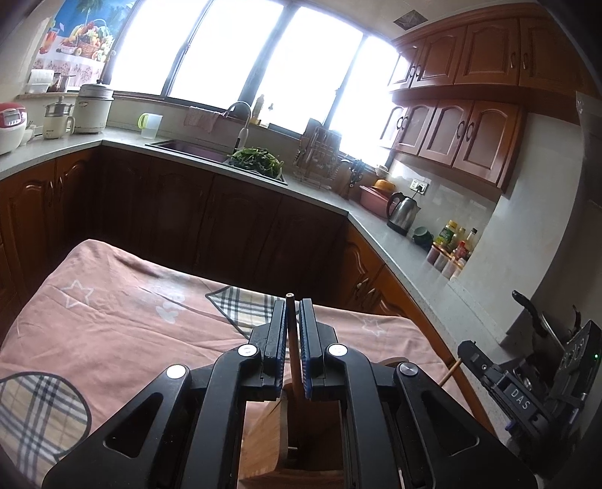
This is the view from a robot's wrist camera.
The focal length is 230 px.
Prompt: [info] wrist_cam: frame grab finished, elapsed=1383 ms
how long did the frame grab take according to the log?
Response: the frame grab took 1383 ms.

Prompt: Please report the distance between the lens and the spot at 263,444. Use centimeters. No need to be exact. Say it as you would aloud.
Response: Thirteen centimetres.

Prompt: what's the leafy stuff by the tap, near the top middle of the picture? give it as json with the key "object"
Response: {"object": "green leafy vegetables"}

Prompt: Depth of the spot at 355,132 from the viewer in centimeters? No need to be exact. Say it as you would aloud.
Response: One hundred seventy-one centimetres.

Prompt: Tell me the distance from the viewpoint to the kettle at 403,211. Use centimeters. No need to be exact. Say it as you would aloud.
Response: One hundred twenty-six centimetres.

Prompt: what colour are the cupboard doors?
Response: reddish brown

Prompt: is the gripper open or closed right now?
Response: nearly closed

